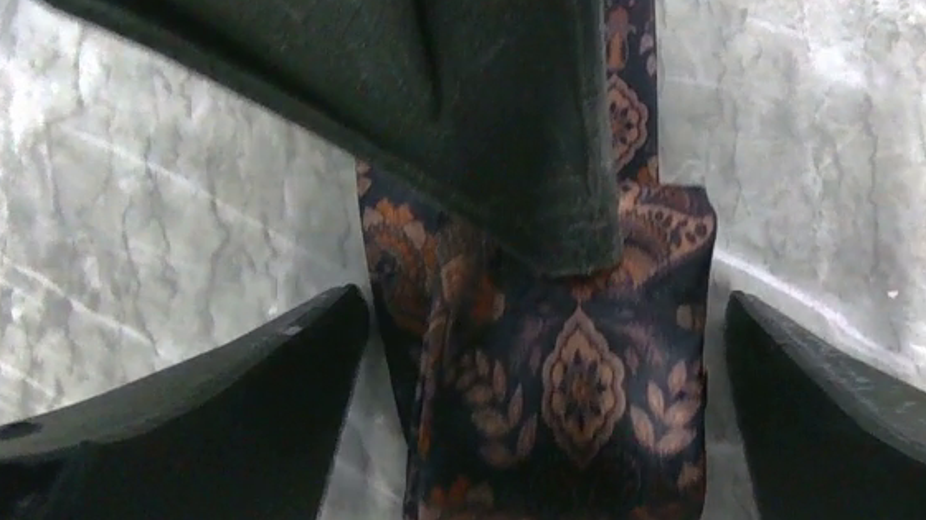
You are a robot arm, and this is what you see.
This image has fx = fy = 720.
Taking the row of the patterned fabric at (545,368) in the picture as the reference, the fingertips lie above it.
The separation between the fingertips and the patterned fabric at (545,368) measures 35 mm.
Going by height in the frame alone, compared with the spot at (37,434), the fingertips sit higher.
